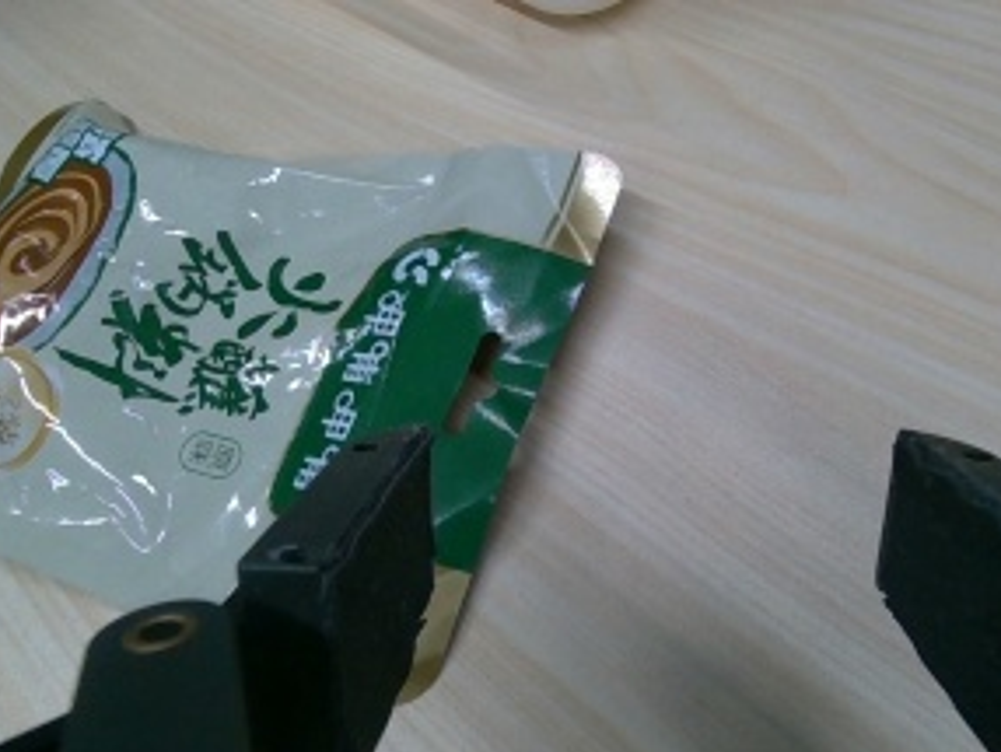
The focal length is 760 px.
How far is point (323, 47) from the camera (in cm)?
23.8
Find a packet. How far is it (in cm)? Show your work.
Pixel: (201, 313)
Edges: (113, 603), (279, 164)
Span in pixels = sqrt((279 - 113)^2 + (603 - 164)^2) = 469 px
True span ≈ 11.1 cm
Distance = focal length * true span / span in pixels = 760 * 11.1 / 469 = 18.0 cm
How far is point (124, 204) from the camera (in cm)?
18.7
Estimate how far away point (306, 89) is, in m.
0.230
